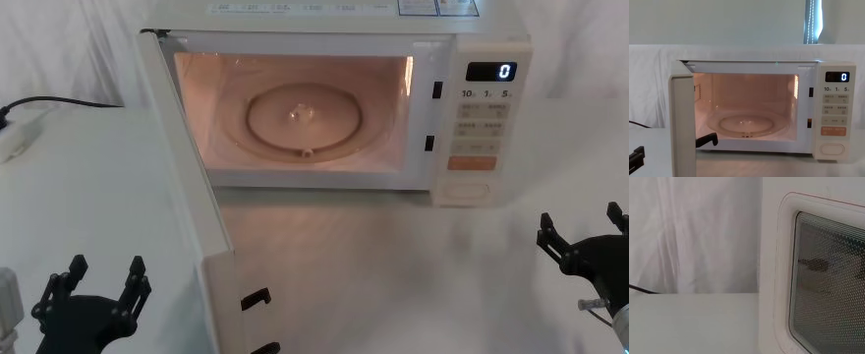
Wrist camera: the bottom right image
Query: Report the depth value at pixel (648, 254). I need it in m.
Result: about 0.671 m
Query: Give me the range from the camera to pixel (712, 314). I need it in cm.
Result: about 54.2 cm
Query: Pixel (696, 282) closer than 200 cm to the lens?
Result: yes
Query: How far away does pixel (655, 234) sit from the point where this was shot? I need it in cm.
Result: about 66.2 cm
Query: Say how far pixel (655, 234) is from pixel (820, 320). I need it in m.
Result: about 0.466 m
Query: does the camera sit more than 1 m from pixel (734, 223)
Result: no
